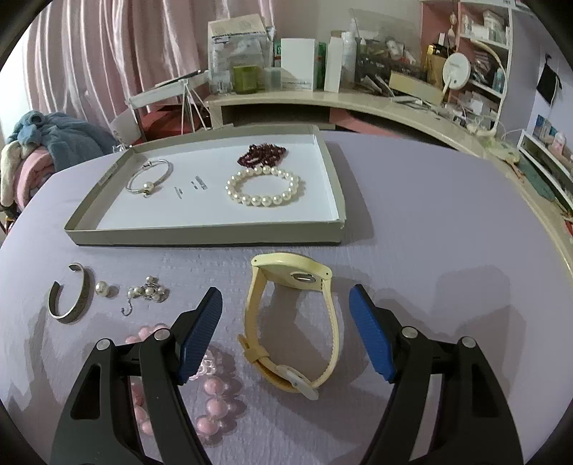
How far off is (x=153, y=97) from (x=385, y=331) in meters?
0.725

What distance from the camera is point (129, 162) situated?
0.270 m

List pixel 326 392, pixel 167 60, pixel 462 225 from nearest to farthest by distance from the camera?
pixel 326 392, pixel 462 225, pixel 167 60

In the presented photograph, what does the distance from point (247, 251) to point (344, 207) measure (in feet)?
0.272

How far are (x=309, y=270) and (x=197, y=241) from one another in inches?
3.76

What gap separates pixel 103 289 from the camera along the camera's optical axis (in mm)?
134

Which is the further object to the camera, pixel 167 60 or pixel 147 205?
pixel 167 60

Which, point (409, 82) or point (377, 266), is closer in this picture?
point (377, 266)

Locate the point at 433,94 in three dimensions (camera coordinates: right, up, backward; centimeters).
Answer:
(55.4, 51.7, -56.9)

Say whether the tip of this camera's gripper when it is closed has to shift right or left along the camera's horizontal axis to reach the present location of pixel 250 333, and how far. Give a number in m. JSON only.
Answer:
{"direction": "left", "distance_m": 0.020}

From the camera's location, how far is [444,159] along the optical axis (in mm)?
283

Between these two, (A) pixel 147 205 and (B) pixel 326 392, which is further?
(A) pixel 147 205

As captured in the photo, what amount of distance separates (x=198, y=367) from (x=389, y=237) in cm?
16.8

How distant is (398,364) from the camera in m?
0.059

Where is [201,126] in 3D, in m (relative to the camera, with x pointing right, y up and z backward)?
(-0.262, 0.328, -0.593)

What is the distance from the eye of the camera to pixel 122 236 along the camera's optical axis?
159 millimetres

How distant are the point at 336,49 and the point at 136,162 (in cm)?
63.5

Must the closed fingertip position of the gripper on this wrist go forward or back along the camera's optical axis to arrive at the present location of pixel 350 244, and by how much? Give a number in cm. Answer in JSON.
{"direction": "forward", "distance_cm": 4.2}

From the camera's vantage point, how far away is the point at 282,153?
26.3 centimetres

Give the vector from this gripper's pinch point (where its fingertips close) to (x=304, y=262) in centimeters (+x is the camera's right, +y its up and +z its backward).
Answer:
(0.9, 2.1, 1.3)

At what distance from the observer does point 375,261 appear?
0.159 meters

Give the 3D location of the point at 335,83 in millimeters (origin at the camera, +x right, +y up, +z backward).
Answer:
(160, 481, -583)

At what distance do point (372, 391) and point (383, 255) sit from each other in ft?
0.337

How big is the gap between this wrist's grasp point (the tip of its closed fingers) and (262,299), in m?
0.022

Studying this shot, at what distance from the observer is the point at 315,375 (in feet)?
0.349

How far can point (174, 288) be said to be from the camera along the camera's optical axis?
0.145 metres

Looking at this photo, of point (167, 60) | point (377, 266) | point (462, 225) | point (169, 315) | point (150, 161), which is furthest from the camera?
point (167, 60)
